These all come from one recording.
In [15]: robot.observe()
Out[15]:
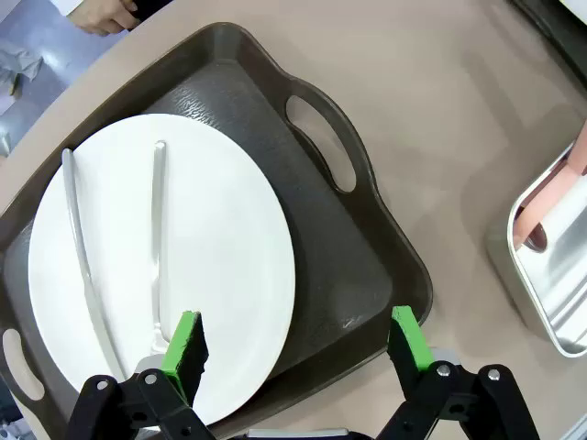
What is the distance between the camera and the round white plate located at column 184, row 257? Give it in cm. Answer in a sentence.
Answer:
As far as I can tell, the round white plate located at column 184, row 257 is 23.7 cm from the camera.
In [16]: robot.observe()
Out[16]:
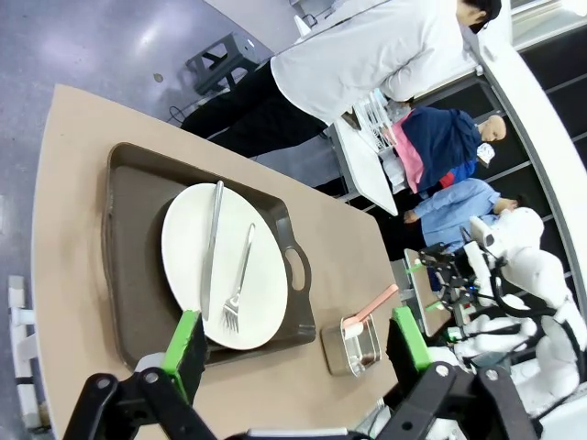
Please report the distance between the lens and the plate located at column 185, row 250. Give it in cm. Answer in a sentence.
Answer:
Looking through the camera, the plate located at column 185, row 250 is about 42.9 cm away.
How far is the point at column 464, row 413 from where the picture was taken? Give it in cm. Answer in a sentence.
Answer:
In this image, the depth of the point at column 464, row 413 is roughly 9.0 cm.
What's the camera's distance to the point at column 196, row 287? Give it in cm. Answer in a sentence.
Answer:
The distance between the lens and the point at column 196, row 287 is 42.5 cm.
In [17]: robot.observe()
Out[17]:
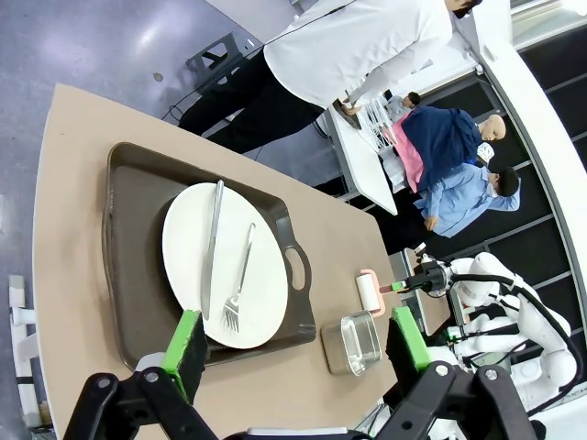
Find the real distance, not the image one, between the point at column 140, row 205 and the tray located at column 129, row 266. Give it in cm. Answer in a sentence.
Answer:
The vector from the point at column 140, row 205 to the tray located at column 129, row 266 has a length of 8.6 cm.
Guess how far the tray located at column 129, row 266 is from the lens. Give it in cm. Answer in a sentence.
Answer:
From the lens, the tray located at column 129, row 266 is about 36.2 cm away.
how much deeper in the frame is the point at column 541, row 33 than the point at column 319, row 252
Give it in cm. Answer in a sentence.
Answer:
In this image, the point at column 541, row 33 is behind the point at column 319, row 252 by roughly 255.0 cm.
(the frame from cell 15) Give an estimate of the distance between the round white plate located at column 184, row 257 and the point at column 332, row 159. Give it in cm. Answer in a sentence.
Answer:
The round white plate located at column 184, row 257 and the point at column 332, row 159 are 13.2 cm apart.
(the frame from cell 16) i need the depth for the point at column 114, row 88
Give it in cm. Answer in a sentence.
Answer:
The point at column 114, row 88 appears at a camera distance of 143.4 cm.
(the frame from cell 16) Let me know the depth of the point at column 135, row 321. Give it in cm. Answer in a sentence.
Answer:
The point at column 135, row 321 is at a depth of 34.1 cm.
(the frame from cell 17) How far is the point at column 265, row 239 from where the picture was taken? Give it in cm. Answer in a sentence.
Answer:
As far as I can tell, the point at column 265, row 239 is 58.6 cm from the camera.
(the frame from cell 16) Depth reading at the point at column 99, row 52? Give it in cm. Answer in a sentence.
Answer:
The point at column 99, row 52 lies at roughly 140.2 cm from the camera.
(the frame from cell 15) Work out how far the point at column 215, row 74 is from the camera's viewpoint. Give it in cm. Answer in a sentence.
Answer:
The photo places the point at column 215, row 74 at a depth of 26.0 cm.
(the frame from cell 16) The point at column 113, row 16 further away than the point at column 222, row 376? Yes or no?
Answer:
yes
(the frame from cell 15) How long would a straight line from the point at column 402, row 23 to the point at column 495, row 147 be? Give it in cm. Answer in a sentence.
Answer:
The point at column 402, row 23 and the point at column 495, row 147 sit about 13.8 cm from each other.
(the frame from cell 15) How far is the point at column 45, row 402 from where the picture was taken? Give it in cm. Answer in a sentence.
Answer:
The photo places the point at column 45, row 402 at a depth of 24.6 cm.
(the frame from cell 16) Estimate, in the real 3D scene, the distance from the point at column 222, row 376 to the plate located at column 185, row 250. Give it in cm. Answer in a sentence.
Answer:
The actual distance between the point at column 222, row 376 and the plate located at column 185, row 250 is close to 17.9 cm.
